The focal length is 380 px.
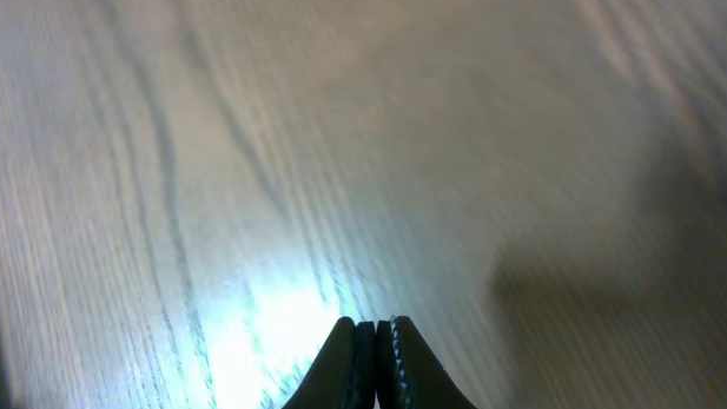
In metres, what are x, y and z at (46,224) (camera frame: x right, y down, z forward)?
(-0.205, 0.013, 0.249)

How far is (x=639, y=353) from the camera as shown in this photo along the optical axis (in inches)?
6.14

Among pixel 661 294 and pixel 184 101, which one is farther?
pixel 184 101

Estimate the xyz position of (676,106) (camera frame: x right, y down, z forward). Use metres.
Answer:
(0.144, -0.045, 0.171)

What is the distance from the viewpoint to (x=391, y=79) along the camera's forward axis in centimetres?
20.9

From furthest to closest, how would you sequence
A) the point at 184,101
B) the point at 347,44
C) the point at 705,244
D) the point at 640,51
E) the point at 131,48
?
the point at 131,48, the point at 184,101, the point at 347,44, the point at 640,51, the point at 705,244

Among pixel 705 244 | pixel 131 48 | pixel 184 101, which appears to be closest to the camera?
pixel 705 244

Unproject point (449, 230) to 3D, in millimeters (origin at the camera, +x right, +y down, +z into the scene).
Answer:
(42, 13, 185)

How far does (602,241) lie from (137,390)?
250mm

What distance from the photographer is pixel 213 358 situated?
0.663 feet

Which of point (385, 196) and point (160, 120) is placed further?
point (160, 120)

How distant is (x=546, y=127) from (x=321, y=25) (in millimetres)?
140

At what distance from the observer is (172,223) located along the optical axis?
0.739 feet

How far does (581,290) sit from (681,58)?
11.9cm

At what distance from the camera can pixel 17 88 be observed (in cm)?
28.1

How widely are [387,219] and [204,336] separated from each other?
11.7 cm

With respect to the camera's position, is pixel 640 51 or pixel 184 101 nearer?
pixel 640 51

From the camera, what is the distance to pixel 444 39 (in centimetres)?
20.6

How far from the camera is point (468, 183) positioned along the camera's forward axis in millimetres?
187

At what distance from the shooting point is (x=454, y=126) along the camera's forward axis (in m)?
0.195

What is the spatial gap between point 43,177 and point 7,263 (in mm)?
59

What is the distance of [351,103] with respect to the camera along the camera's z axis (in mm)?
212

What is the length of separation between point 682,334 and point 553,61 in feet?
0.444
